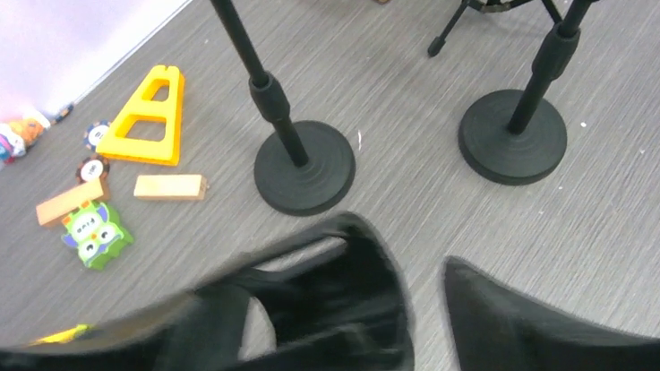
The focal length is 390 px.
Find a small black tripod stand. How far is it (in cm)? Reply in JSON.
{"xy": [435, 46], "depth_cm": 44.7}
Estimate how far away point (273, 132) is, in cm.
44.4
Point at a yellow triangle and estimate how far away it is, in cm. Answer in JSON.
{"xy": [119, 147], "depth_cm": 43.9}
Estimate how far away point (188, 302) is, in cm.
9.7
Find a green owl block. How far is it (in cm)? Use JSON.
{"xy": [98, 237], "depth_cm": 40.1}
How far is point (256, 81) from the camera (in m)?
0.276
